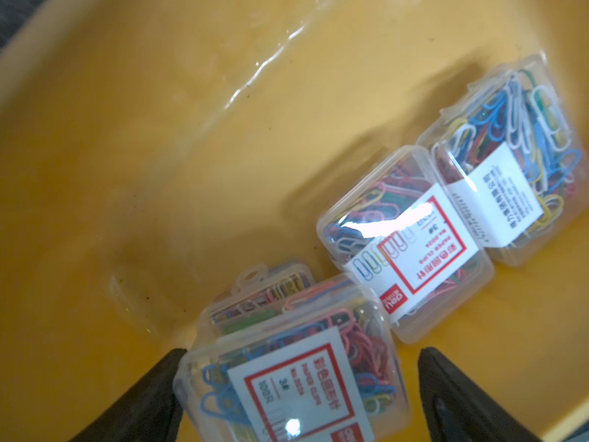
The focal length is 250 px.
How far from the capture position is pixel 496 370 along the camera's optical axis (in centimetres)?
9.1

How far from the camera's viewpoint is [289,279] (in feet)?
0.357

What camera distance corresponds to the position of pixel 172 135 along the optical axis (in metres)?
0.111

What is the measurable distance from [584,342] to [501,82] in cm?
9.3

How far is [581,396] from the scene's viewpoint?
0.073 metres

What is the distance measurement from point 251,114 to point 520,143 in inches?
4.41

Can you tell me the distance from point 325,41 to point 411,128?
53mm

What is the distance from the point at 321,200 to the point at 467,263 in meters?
0.068

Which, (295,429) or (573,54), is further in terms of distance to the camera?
(573,54)

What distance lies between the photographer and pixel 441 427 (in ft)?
0.262

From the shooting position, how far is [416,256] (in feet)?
0.328

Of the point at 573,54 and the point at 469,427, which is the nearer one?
the point at 469,427

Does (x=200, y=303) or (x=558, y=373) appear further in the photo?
(x=200, y=303)

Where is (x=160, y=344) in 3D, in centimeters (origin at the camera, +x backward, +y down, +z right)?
(-12.5, 5.7, -6.5)

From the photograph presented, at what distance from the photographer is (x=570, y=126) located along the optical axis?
101mm

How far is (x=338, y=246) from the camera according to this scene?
0.327 ft

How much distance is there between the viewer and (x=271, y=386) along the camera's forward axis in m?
0.075

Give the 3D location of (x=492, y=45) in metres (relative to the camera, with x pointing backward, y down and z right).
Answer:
(-0.112, -0.076, 0.091)

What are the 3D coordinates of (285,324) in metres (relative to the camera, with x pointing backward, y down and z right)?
(-0.077, 0.030, -0.003)

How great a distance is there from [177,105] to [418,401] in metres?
0.153

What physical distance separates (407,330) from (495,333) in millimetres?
34
